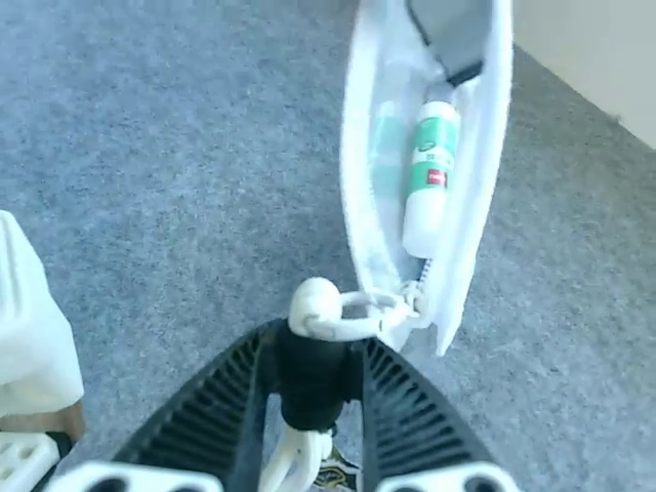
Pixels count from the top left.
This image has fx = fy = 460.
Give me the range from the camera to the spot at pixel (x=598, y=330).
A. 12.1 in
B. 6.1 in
A
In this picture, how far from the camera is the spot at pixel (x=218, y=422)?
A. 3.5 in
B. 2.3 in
A
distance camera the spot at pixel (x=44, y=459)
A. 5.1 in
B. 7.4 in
B
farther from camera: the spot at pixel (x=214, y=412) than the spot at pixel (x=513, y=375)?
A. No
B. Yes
A
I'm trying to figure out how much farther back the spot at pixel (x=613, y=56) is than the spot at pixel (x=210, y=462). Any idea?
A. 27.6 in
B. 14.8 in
B
